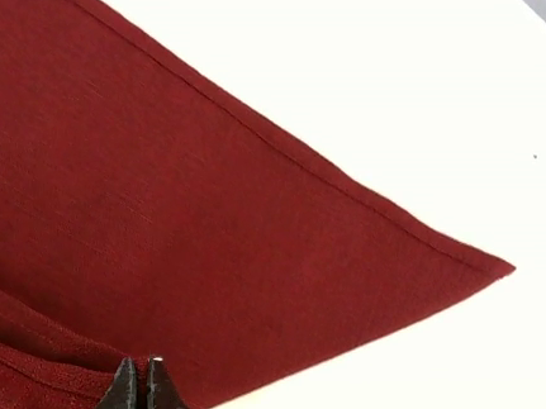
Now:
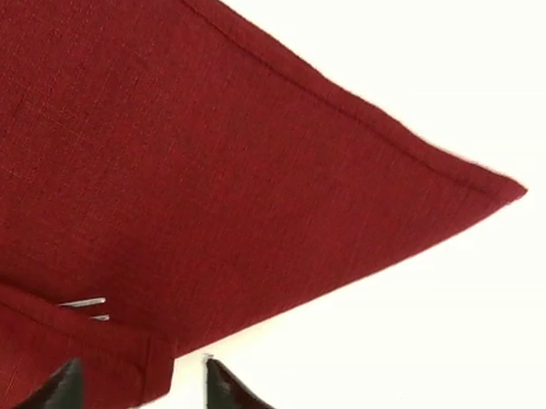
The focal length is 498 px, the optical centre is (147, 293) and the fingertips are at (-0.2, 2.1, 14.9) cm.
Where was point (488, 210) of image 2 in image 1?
[482, 285]
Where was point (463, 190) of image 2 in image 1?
[461, 267]
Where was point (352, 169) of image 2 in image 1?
[368, 248]
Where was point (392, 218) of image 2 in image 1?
[401, 289]
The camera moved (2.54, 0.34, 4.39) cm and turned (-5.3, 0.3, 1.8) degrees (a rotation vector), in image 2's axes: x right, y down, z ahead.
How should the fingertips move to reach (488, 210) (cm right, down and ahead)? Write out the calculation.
Match in image 1: (482, 285)
Lens distortion: small
With the camera's turn undone = (482, 285) rotated by (5.3, -0.3, -1.8) degrees = (479, 228)
Parallax in y = 228 − 210 = 18 px
Pixels from centre = 228 − 293 = -65 px
Depth = (focal length × move down − pixels from centre × move ahead) ÷ parallax = (498 × 0.34 − (-65) × 4.39) ÷ 18 = (169.32 − (-285.35)) ÷ 18 = 454.67 ÷ 18 = 25.3 cm
Right of the camera ≈ 17.6 cm
Down from the camera ≈ -4.3 cm
Offset = (right, down, depth) − fingertips = (17.6, -4.3, 25.3) − (-0.2, 2.1, 14.9) = (17.8, -6.4, 10.4) cm
Is that point where the fingertips would close? no
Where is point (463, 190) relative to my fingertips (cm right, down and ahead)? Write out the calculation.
Match in image 1: (461, 267)
Lens distortion: small
With the camera's turn undone = (461, 267) rotated by (5.3, -0.3, -1.8) degrees = (459, 211)
Parallax in y = 211 − 190 = 21 px
Pixels from centre = 211 − 293 = -82 px
Depth = (focal length × move down − pixels from centre × move ahead) ÷ parallax = (498 × 0.34 − (-82) × 4.39) ÷ 21 = (169.32 − (-359.98)) ÷ 21 = 529.3 ÷ 21 = 25.2 cm
Right of the camera ≈ 16.3 cm
Down from the camera ≈ -5.3 cm
Offset = (right, down, depth) − fingertips = (16.3, -5.3, 25.2) − (-0.2, 2.1, 14.9) = (16.5, -7.4, 10.3) cm
Is that point where the fingertips would close? no
